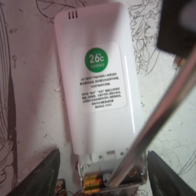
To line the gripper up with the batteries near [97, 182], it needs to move 0.003 metres left.
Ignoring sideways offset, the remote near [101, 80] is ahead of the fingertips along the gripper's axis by 0.013 metres.
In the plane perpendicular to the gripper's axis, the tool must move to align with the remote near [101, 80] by 0.000 metres left and 0.058 metres up.
